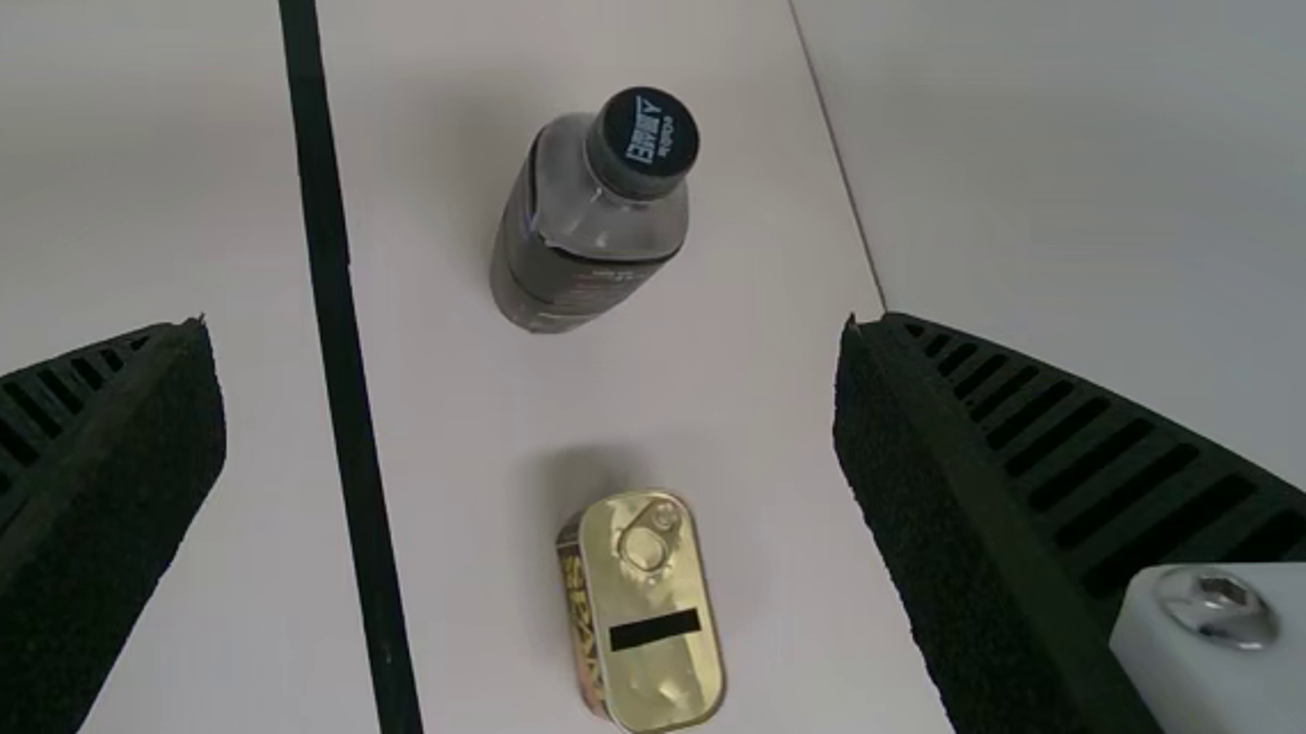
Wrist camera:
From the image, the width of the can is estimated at 61 millimetres.
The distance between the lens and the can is 387 millimetres.
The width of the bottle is 74 millimetres.
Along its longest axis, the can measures 99 millimetres.
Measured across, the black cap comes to 38 millimetres.
